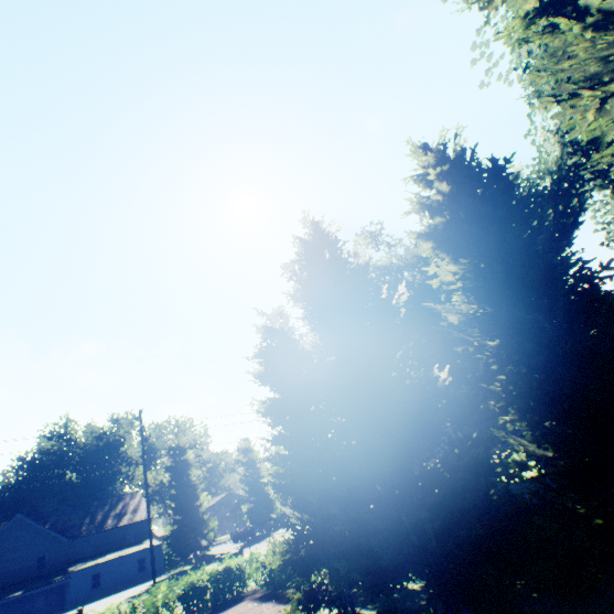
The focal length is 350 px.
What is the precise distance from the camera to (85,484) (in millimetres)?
52833

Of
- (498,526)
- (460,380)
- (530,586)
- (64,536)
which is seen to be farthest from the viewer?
(64,536)

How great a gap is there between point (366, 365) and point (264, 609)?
13.5 meters

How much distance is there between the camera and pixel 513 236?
7.95 meters

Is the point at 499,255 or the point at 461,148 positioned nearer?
the point at 499,255

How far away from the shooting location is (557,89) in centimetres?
775

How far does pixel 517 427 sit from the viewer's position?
8.02 meters

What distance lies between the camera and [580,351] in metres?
6.77

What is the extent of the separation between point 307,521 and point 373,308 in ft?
25.1

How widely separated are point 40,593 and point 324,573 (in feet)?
154

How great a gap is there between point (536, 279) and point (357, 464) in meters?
7.32

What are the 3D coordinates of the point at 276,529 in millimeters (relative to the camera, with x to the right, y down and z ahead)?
(-5095, 36422, 56132)

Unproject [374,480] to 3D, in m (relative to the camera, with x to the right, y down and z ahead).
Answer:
(1.95, 5.08, 10.25)

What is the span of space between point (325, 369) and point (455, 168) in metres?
7.07

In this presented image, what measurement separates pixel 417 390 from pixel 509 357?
2783 mm

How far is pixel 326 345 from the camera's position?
12.3 metres

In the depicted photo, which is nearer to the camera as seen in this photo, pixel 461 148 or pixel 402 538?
pixel 402 538

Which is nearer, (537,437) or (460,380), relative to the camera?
(537,437)

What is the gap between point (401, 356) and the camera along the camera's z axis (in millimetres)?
11470

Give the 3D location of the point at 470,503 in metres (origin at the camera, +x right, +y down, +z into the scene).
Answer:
(4.20, 5.08, 9.13)

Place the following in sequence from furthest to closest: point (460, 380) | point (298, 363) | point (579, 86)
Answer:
point (460, 380)
point (298, 363)
point (579, 86)

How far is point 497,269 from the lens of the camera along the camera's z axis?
795cm

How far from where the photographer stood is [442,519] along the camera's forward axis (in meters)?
9.12
